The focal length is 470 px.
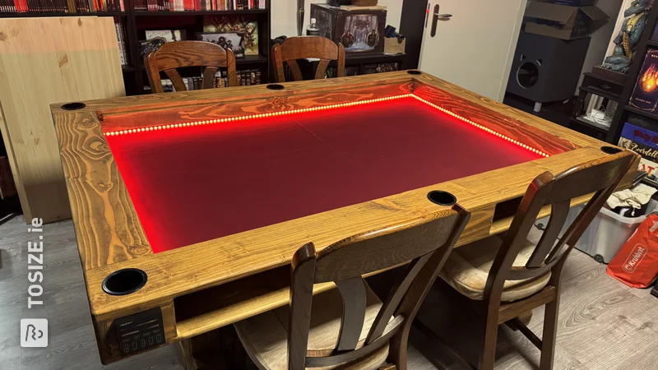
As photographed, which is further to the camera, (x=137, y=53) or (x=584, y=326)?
(x=137, y=53)

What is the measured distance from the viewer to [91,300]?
0.90 metres

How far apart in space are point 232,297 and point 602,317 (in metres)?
1.81

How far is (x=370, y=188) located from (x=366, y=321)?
42 centimetres

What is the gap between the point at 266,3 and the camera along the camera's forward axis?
2.99 m

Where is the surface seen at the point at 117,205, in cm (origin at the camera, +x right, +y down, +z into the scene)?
(-54, 5, 121)

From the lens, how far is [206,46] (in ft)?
7.29

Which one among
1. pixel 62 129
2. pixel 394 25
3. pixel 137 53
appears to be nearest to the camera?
pixel 62 129

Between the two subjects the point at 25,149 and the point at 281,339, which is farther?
the point at 25,149

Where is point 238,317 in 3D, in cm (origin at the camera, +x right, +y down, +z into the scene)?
(-21, 31, 108)

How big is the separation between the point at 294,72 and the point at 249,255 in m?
1.63

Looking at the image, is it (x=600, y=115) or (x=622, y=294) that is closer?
(x=622, y=294)

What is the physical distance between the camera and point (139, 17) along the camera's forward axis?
9.41 ft

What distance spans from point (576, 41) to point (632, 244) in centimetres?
272

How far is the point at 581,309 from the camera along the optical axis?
2178 millimetres

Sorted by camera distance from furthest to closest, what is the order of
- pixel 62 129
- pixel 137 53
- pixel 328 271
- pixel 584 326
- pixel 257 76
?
pixel 257 76 → pixel 137 53 → pixel 584 326 → pixel 62 129 → pixel 328 271

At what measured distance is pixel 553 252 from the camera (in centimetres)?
148

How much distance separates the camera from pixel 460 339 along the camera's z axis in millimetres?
2002

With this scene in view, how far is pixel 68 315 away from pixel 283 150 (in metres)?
1.18

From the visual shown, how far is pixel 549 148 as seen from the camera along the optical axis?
1.81 m

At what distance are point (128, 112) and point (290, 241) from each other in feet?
3.32

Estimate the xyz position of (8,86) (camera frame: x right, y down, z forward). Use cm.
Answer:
(-152, -47, 224)

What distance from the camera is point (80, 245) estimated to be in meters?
1.06
